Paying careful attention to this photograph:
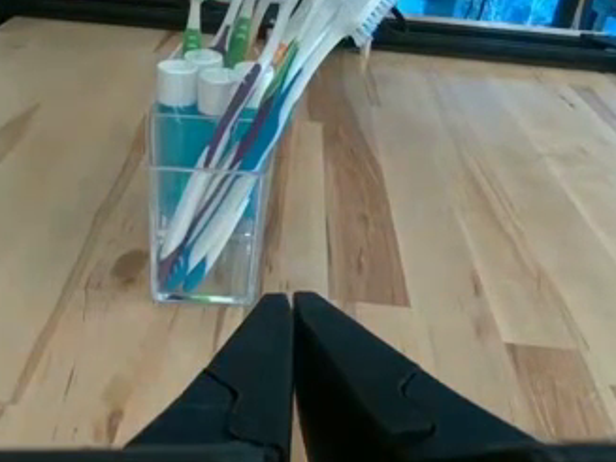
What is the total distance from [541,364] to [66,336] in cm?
22.7

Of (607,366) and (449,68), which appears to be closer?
(607,366)

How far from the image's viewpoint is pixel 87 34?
63.7cm

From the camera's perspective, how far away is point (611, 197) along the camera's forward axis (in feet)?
1.528

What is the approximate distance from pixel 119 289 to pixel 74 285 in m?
0.024

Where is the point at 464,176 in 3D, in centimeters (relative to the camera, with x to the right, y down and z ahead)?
(11.4, -4.1, 46.7)

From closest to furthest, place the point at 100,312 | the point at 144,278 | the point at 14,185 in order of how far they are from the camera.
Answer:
the point at 100,312 → the point at 144,278 → the point at 14,185

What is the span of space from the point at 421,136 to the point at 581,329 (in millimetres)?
228

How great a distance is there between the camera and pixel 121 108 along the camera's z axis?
49.3 centimetres

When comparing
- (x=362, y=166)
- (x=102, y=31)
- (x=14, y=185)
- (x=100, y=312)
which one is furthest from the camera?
(x=102, y=31)

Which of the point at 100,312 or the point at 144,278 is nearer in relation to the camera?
the point at 100,312

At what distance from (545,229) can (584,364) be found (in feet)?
0.408

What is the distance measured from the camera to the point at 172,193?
1.024ft

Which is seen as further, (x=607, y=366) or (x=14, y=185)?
(x=14, y=185)

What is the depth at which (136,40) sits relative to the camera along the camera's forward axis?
2.087 feet

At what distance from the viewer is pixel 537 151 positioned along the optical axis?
0.518 m

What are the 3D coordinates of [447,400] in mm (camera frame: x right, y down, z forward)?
(15, 18, 69)

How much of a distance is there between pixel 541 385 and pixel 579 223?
0.553ft

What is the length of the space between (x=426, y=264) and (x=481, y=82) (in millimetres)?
346

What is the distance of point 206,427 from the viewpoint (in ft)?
0.199

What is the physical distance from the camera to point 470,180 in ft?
1.515

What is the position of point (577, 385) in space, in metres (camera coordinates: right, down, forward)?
(0.124, 0.072, 0.301)

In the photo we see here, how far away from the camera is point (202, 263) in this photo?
29.3 cm
